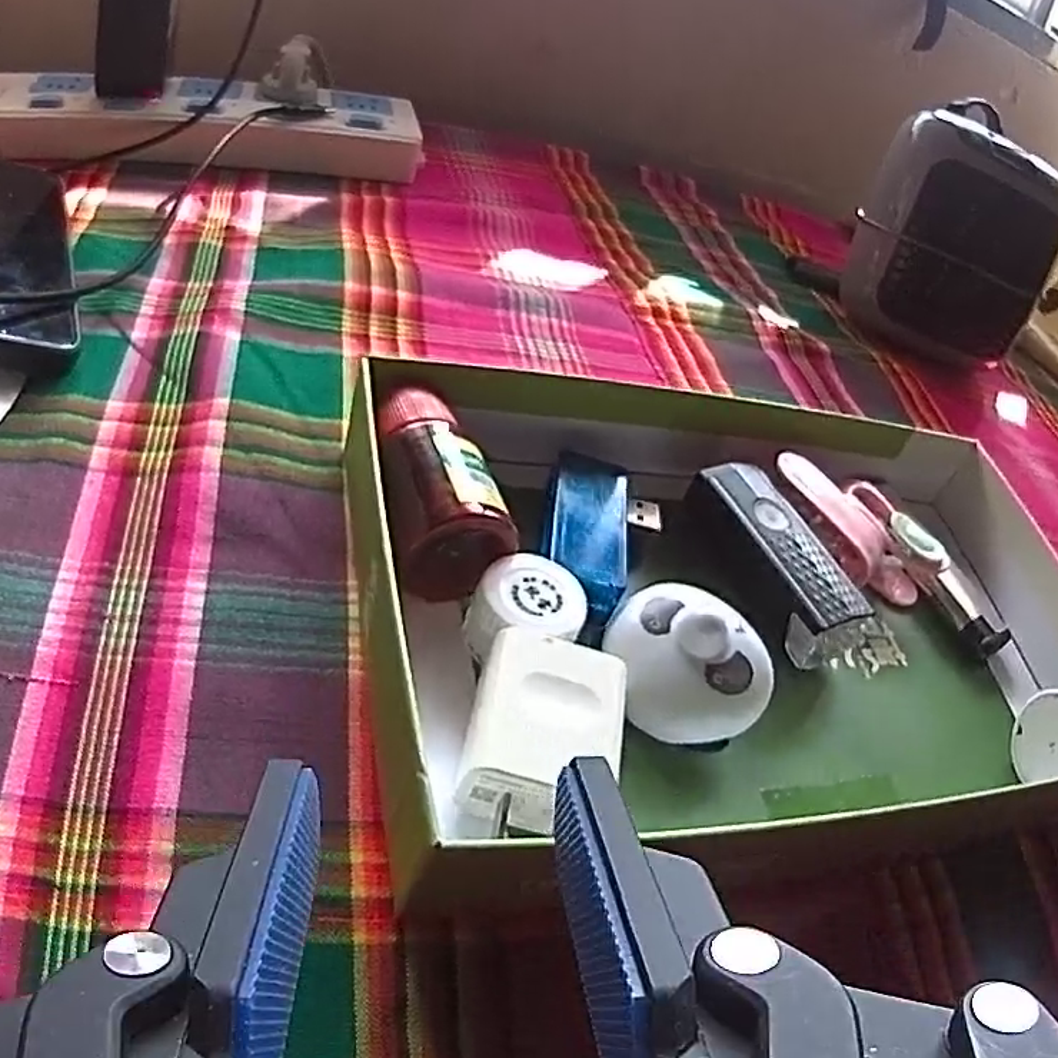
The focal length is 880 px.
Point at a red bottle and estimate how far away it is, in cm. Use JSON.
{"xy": [455, 501], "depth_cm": 20.7}
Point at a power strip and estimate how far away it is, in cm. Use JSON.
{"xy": [176, 122], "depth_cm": 37.9}
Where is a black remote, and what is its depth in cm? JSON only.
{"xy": [784, 544], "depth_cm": 23.8}
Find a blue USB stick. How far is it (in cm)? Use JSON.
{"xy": [586, 523], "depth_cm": 23.6}
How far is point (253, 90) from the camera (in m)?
0.42
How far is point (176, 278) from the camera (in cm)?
31.7
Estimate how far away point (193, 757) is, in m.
0.18
